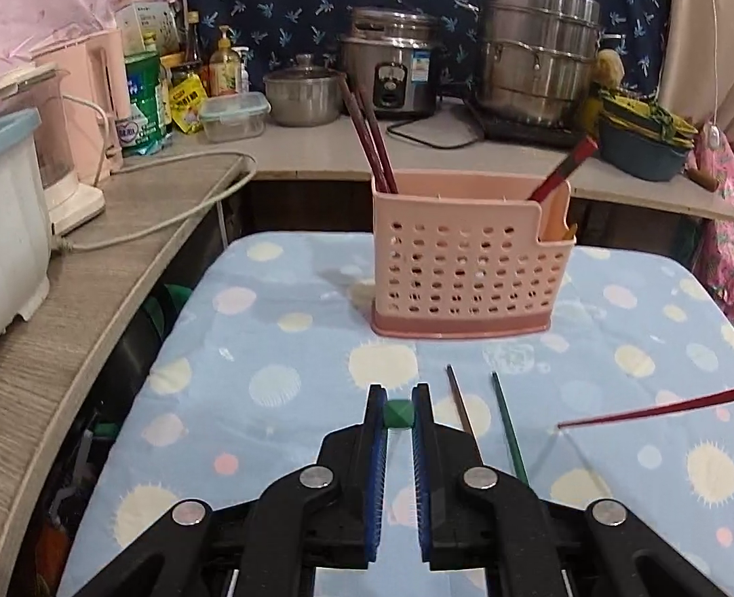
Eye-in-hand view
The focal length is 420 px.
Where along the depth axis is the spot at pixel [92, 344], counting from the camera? roughly 29.4 cm
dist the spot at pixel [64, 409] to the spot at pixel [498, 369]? roughly 36.8 cm
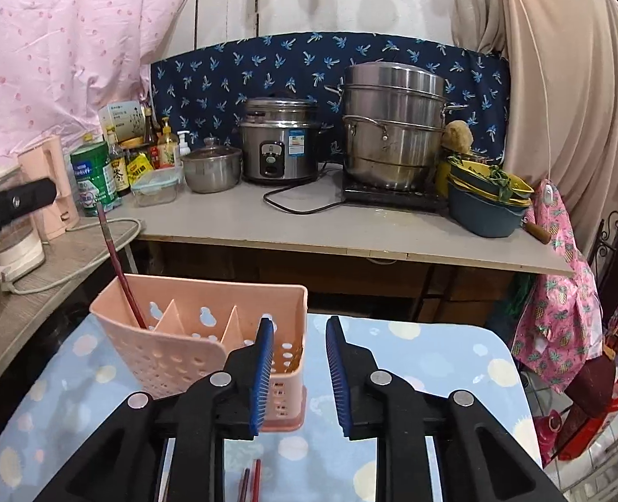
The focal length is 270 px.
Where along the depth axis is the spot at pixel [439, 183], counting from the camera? roughly 71.5 cm
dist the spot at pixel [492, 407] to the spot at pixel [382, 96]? roughly 62.8 cm
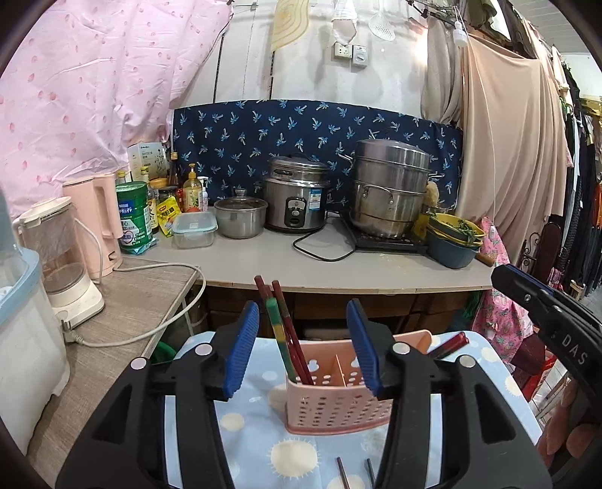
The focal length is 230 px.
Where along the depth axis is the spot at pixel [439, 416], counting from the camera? roughly 24.7 cm
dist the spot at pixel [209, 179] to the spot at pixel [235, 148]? roughly 20.5 cm
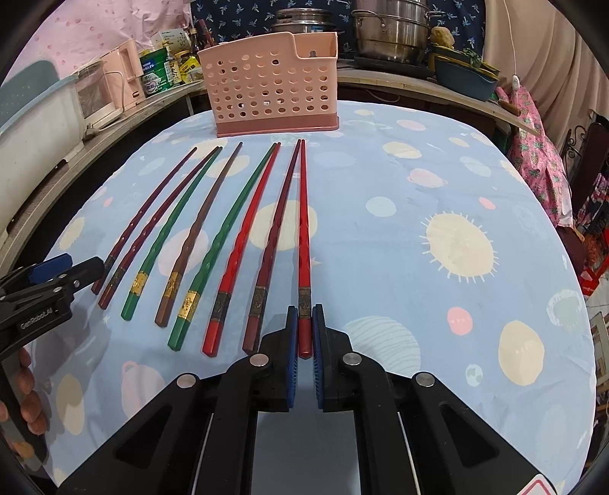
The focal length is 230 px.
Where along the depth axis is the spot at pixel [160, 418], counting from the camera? roughly 4.3 cm
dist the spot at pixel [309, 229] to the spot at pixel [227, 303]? roughly 7.8 cm
